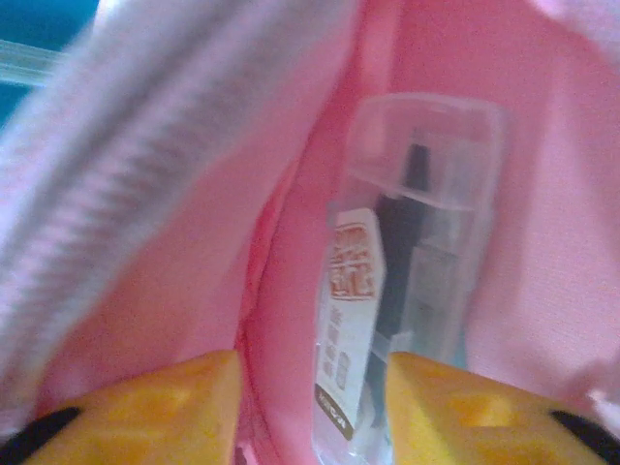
The distance from the fingertips to the bag located at 160,234 is 5.8 cm.
